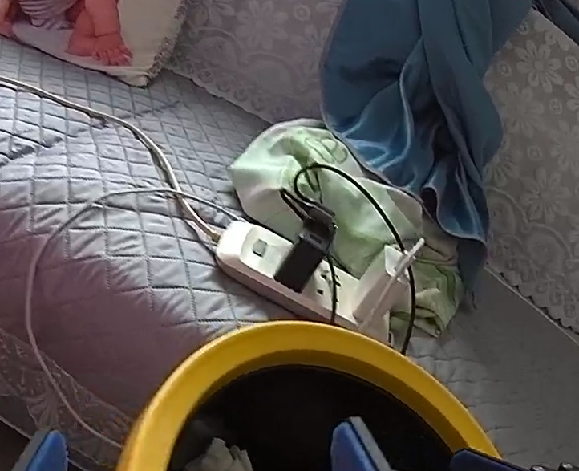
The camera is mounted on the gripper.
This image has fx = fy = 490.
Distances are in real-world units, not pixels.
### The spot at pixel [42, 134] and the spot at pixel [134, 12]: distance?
34.6 cm

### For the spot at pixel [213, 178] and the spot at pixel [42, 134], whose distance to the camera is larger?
the spot at pixel [213, 178]

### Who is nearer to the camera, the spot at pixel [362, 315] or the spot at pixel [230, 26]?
the spot at pixel [362, 315]

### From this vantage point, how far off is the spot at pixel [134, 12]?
75.3 cm

